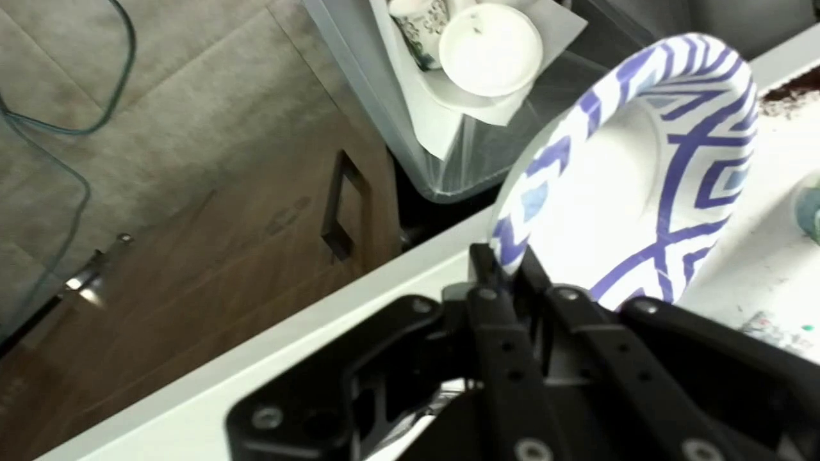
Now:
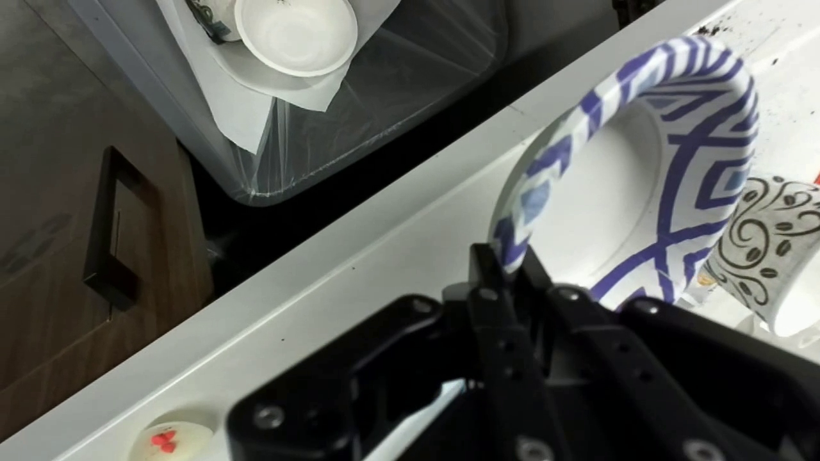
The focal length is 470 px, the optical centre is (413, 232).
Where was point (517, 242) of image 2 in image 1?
moved
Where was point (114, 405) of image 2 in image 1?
[332, 314]
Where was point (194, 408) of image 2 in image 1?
hidden
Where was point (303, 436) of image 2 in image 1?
on the gripper
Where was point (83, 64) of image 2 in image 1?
[325, 91]
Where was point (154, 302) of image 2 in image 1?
[361, 257]
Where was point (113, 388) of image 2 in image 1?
[332, 304]
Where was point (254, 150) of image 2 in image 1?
[441, 156]
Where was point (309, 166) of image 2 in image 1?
[486, 172]
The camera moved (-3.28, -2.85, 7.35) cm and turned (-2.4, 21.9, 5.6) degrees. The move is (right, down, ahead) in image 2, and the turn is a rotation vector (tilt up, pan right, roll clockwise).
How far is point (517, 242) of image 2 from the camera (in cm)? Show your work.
Match in image 1: it moved, so can't triangulate
Depth ≈ 14.2 cm
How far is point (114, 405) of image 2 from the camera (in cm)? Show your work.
Match in image 1: (332, 314)
Lens distortion: small
Corrected for the turn = (332, 314) rotated by (2.4, -21.9, -5.6) degrees = (134, 323)
Shift in y = 323 − 405 = -82 px
Pixels from centre = 323 − 232 = 91 px
Depth = (focal length × move down − pixels from centre × move ahead) / shift = (470 × (-2.85) − 91 × 7.35) / (-82) = (-1339.5 − 668.85) / (-82) = -2008.35 / (-82) = 24.5 cm
